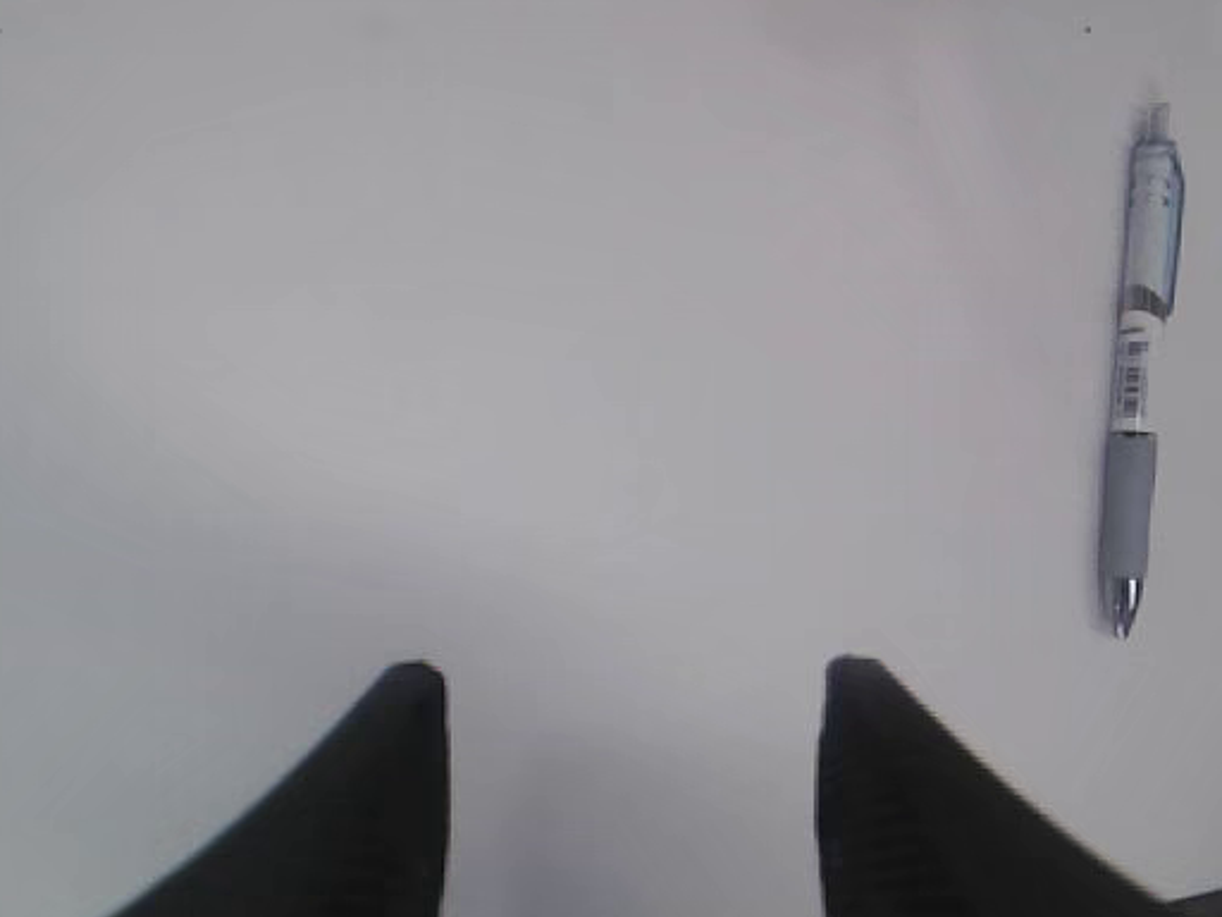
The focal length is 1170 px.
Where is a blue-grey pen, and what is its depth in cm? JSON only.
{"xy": [1139, 380], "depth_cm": 31.9}
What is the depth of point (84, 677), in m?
0.28
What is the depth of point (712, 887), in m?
0.30
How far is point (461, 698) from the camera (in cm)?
29.1
